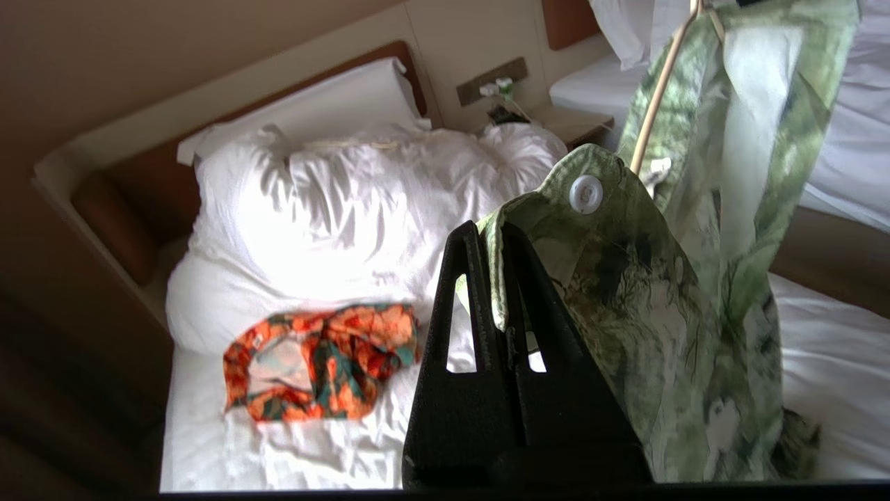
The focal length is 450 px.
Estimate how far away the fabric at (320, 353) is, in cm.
89.1
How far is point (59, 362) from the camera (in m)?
1.537
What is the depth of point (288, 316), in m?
0.960
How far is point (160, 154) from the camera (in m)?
1.416
